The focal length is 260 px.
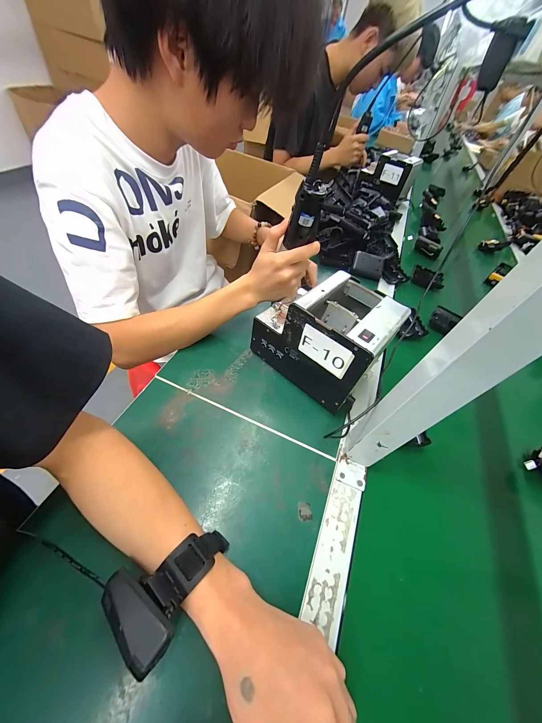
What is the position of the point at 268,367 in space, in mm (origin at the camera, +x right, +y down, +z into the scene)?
(-4, 10, 452)

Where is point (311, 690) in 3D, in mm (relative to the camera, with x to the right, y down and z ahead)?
(29, 237, 188)

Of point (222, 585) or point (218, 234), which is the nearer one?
point (222, 585)

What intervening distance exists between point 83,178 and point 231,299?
245 mm

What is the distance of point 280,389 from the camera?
0.429 m

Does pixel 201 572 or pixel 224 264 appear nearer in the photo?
pixel 201 572

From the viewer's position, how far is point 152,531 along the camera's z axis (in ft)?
0.807

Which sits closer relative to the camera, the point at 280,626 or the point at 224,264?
the point at 280,626

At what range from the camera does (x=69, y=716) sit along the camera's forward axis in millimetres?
211

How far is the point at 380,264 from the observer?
2.169 feet

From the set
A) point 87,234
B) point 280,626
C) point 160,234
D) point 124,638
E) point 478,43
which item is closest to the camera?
point 124,638

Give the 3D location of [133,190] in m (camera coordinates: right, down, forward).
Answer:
(-0.219, -0.272, 0.416)

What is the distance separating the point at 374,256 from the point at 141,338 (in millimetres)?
583

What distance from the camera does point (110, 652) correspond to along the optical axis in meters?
0.235

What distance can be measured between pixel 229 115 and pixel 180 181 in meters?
0.171

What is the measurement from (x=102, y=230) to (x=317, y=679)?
1.732 ft

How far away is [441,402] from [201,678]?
0.325m

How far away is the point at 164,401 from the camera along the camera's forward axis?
38.4 centimetres

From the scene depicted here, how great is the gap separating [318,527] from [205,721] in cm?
18.0

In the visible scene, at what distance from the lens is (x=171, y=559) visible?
0.236 meters

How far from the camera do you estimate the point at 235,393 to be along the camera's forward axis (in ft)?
1.344

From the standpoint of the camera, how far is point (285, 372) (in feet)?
1.440

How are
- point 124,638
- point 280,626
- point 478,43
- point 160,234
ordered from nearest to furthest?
point 124,638 < point 280,626 < point 160,234 < point 478,43
